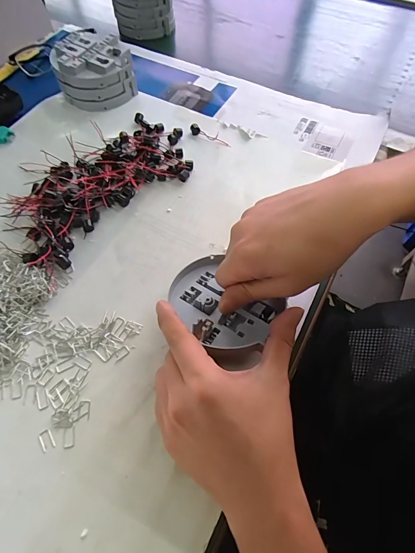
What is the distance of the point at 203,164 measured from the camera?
0.408 m

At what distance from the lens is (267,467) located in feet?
0.659

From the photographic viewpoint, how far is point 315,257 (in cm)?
22.0

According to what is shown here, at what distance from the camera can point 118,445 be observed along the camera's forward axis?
254 millimetres

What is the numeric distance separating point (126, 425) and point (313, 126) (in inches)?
16.98

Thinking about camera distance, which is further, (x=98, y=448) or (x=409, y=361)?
(x=409, y=361)

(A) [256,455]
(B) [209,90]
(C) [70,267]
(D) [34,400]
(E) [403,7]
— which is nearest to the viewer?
(A) [256,455]

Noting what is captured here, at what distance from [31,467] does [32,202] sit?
0.255 metres

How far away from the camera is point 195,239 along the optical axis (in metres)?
0.350

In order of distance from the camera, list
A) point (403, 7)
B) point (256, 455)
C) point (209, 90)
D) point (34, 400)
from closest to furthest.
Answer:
point (256, 455) → point (34, 400) → point (209, 90) → point (403, 7)

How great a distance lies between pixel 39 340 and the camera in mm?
293

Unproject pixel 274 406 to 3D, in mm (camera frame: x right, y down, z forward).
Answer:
(45, 89, 218)

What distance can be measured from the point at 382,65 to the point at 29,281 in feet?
2.011

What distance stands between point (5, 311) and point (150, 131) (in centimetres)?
28.0

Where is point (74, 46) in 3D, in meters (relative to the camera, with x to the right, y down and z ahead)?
(-0.181, -0.313, 0.434)

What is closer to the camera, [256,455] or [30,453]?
[256,455]

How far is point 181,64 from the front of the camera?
504 millimetres

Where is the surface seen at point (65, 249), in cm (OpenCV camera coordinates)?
(-14.9, -2.9, 33.6)

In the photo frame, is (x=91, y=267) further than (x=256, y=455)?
Yes

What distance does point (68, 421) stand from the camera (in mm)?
262

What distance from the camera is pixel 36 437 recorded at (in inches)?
10.11

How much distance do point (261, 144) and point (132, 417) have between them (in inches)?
13.95

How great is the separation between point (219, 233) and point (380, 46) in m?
0.496
